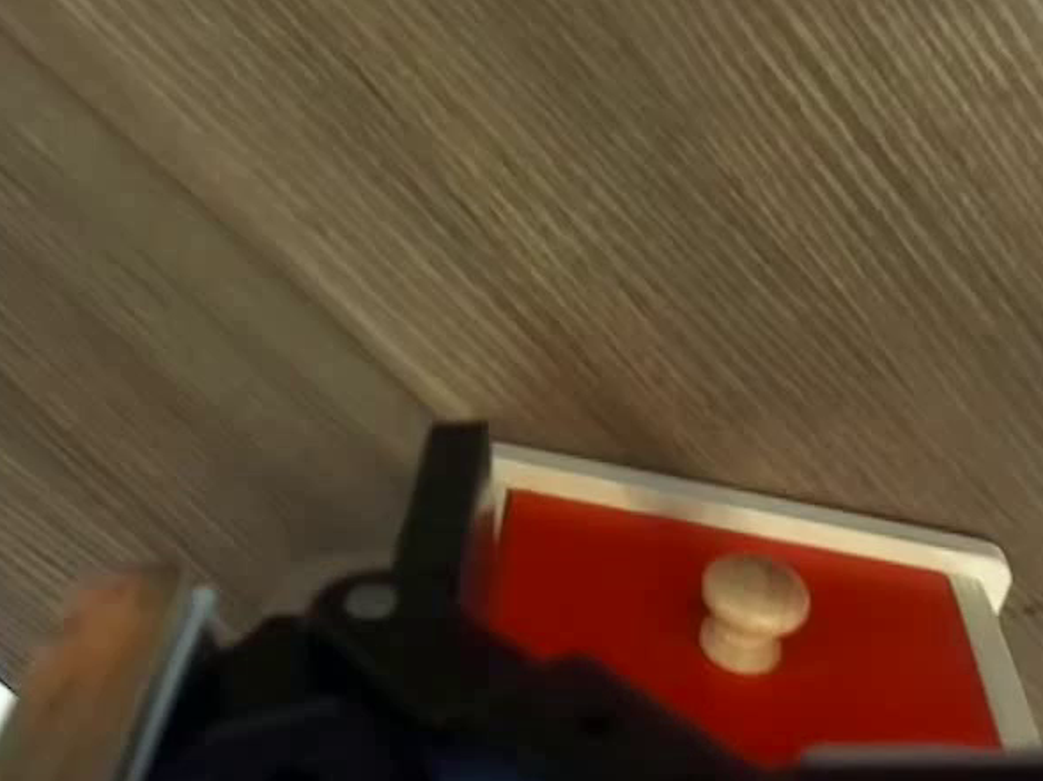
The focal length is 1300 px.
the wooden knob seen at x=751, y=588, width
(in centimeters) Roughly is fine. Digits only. 2
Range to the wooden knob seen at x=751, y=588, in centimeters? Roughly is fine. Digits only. 29
